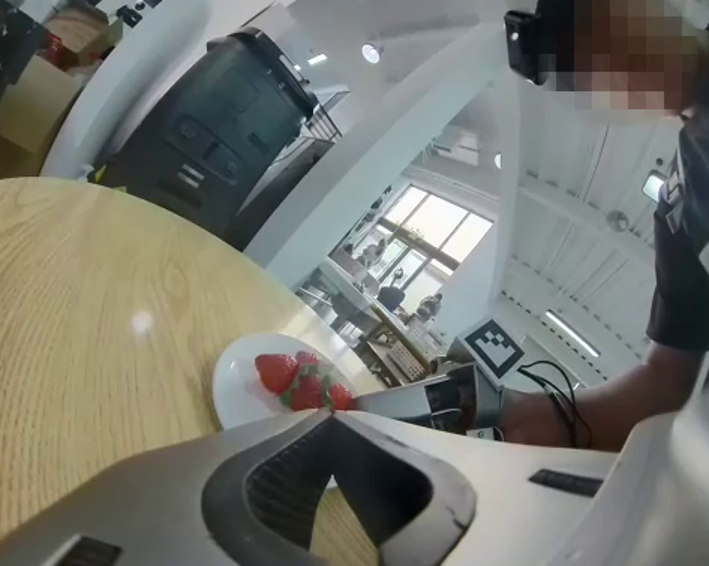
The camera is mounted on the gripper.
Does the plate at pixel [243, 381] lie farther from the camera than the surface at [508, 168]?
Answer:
No.
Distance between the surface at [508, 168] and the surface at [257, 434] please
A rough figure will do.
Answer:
246 centimeters.
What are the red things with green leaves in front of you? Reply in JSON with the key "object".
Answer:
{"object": "strawberries"}
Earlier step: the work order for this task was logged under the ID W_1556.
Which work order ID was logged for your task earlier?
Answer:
The work order ID logged earlier was W_1556.
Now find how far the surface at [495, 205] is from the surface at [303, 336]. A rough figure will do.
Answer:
504 centimeters.
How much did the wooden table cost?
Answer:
I can't tell the table's price from the photo.
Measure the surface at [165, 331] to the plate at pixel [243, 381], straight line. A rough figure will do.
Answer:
7 centimeters.
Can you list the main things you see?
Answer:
I see strawberries on a white plate, a wooden table, a large dark case, a person's arm, a gripper with a black-and-white marker, and windows in the background.
